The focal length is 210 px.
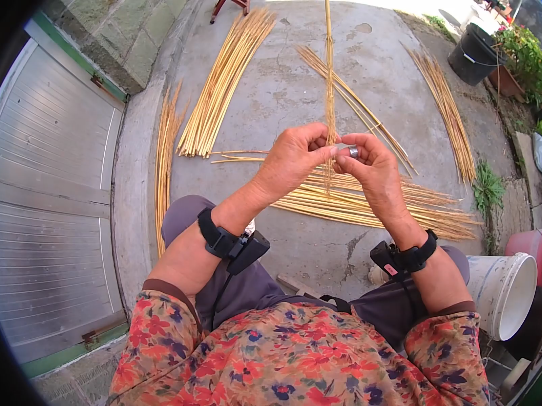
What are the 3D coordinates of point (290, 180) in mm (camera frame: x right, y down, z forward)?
(22, -26, 244)

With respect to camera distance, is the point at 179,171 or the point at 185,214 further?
the point at 179,171

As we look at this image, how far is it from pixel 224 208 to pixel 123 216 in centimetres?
77.6

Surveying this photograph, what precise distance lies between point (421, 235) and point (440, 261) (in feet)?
0.172

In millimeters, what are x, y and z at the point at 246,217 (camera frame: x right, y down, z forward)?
(-30, 18, 253)

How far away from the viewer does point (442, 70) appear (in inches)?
28.95

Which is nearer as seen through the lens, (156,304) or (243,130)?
(156,304)

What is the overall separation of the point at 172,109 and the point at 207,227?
0.818 metres

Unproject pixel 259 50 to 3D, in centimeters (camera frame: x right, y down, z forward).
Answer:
(-7.8, -75.2, 83.4)

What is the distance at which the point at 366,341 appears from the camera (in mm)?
204

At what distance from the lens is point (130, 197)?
74.5cm

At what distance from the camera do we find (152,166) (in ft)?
2.537

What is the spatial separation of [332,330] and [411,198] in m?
0.655

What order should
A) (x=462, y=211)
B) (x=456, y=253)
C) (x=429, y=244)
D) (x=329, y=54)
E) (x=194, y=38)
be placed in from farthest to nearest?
(x=194, y=38), (x=462, y=211), (x=456, y=253), (x=429, y=244), (x=329, y=54)

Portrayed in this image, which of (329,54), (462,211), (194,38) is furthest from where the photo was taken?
(194,38)

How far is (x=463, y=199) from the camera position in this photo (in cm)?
63.7

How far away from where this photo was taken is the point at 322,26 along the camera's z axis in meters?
0.808

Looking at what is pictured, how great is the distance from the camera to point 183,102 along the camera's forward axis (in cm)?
83.5

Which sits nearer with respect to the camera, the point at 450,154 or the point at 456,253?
the point at 456,253

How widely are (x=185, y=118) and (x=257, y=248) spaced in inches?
31.21

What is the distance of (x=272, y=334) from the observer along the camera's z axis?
0.747ft

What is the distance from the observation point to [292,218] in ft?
2.351

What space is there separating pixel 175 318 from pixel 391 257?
1.008 feet
